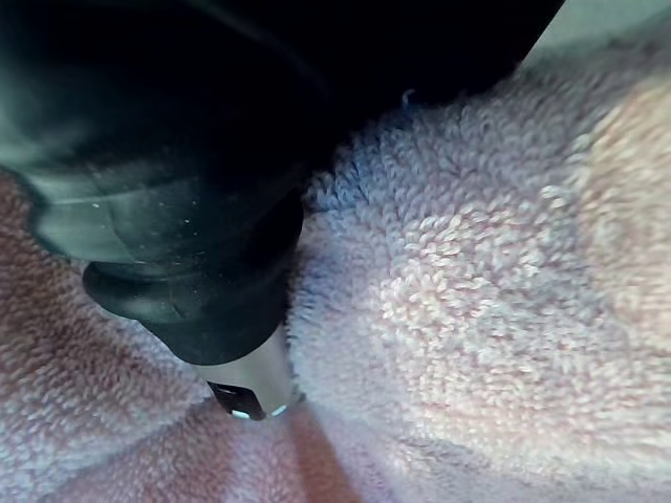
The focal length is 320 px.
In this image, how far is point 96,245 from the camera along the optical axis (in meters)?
0.06

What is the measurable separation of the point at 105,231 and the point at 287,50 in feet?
0.16

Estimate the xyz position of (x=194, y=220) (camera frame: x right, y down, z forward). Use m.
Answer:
(-0.025, -0.008, 0.060)

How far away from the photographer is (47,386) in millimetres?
79

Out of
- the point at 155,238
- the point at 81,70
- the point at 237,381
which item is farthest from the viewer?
the point at 237,381

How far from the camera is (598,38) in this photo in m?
0.07

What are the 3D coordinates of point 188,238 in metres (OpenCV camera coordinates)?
(-0.027, -0.005, 0.062)

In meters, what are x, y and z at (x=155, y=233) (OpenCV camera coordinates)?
(-0.033, -0.006, 0.060)

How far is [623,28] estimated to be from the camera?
0.07 meters

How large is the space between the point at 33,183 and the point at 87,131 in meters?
0.02

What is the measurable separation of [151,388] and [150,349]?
13mm

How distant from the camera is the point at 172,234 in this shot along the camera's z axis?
0.200ft

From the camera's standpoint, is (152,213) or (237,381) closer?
(152,213)

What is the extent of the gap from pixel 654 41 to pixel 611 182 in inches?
1.22

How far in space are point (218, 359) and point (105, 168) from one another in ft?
0.17

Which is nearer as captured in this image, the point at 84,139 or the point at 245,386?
the point at 84,139

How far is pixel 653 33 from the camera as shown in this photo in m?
0.07

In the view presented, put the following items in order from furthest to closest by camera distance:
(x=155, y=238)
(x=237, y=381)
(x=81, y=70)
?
(x=237, y=381) → (x=155, y=238) → (x=81, y=70)

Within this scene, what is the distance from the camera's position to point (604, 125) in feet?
0.22

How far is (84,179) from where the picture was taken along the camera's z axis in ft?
0.17

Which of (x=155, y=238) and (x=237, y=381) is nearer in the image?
(x=155, y=238)

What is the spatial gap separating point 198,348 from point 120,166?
0.04 meters

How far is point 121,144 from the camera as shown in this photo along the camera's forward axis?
46mm
